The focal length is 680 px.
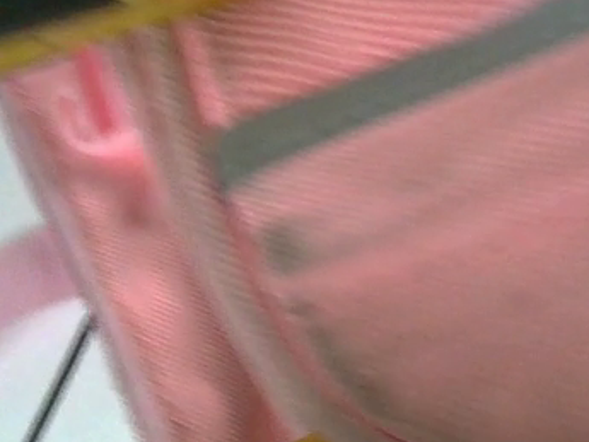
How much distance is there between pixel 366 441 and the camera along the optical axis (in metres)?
0.08

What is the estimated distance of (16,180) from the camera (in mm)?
202

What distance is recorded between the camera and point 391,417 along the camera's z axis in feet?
0.26

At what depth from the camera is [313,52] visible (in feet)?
0.30

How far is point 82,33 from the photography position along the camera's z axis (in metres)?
0.08

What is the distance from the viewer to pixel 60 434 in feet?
0.61

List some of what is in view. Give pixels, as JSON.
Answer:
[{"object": "grey reflective strip", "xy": [548, 23]}]

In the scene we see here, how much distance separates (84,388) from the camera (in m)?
0.19
